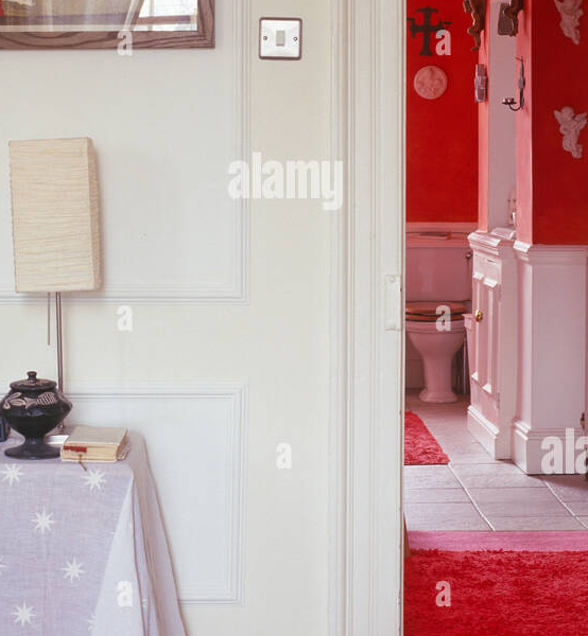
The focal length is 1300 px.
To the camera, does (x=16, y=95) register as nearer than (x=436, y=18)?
Yes

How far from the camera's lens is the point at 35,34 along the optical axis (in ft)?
9.09

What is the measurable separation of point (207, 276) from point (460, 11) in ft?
17.6

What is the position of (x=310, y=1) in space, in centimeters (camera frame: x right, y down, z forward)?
(4, -69, 277)

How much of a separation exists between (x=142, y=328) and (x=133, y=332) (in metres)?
0.02

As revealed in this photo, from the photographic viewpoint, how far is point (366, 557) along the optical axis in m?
2.87

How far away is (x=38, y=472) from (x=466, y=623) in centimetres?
156

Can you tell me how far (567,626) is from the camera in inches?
142

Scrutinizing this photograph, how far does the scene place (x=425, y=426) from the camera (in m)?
6.51

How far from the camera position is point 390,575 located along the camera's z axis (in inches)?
113

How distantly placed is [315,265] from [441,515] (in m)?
2.20

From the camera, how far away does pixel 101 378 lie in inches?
113

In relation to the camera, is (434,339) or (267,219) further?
(434,339)

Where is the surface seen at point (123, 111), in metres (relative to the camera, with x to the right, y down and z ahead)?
(-0.37, -0.45, 2.81)

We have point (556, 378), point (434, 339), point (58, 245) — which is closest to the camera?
point (58, 245)

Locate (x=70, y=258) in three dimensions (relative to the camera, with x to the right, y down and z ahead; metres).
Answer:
(-0.44, -0.12, 2.58)

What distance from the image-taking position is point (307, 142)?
9.20 feet

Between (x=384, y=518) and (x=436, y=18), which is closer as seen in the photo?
(x=384, y=518)

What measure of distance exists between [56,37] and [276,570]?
4.13 feet

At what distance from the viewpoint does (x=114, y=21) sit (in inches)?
110

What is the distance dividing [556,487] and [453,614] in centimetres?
171

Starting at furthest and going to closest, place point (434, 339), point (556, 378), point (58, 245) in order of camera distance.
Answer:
1. point (434, 339)
2. point (556, 378)
3. point (58, 245)

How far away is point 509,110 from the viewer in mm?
6041
